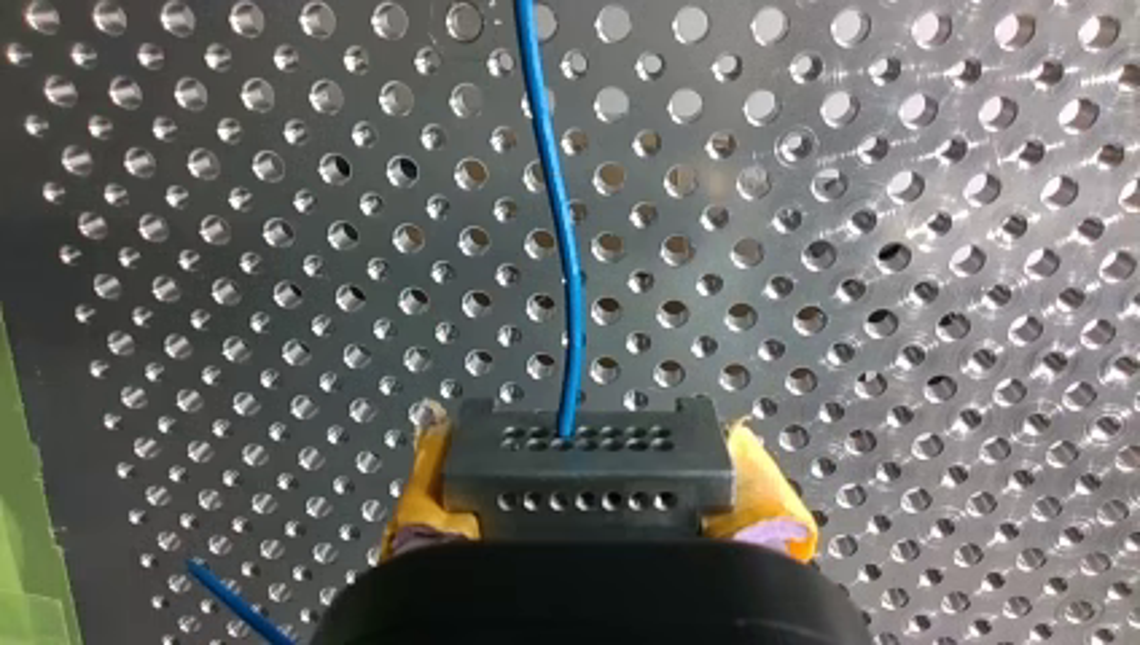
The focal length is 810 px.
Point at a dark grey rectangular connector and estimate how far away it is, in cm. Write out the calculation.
Pixel: (622, 482)
Edges: (444, 471), (729, 468)
Apparent size = √((729 − 444)² + (471 − 468)²) = 285 px
Actual size ≈ 4.2 cm
Depth = focal length × actual size / apparent size = 810 × 4.2 / 285 = 11.9 cm
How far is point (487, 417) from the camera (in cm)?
13.4
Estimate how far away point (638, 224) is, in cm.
23.4
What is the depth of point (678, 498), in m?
0.120
